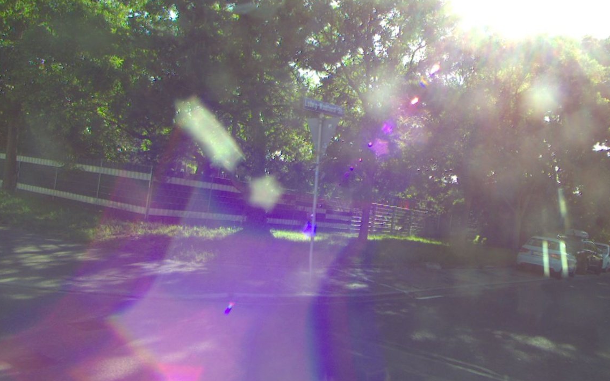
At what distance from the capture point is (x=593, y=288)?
18.4m

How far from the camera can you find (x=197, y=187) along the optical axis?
17.8 metres

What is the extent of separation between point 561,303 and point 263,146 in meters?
8.21

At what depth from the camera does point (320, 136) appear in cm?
953

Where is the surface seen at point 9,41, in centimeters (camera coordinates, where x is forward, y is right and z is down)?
(1498, -809, -393)

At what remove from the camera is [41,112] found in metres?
13.0

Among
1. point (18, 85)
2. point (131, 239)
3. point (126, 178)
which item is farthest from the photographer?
point (126, 178)

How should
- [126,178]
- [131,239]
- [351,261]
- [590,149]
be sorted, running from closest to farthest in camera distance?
[131,239]
[351,261]
[126,178]
[590,149]

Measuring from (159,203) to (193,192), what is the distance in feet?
4.61

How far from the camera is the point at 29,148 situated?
20.1 metres

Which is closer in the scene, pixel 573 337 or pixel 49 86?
pixel 573 337

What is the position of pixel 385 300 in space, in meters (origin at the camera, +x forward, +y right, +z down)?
(9.75, 1.50, 1.96)

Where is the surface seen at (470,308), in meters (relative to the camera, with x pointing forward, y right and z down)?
(9.84, 3.13, 2.15)

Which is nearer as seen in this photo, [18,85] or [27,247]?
[27,247]

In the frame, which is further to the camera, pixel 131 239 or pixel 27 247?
pixel 131 239

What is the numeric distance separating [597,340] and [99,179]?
15235 millimetres

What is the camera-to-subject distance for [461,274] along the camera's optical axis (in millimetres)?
15868

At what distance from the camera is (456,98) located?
49.6 ft

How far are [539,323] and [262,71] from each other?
8323 mm

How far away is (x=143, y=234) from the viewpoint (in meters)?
11.6

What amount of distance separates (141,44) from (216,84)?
260cm

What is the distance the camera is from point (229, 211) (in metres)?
19.2

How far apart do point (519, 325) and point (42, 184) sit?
17.4m
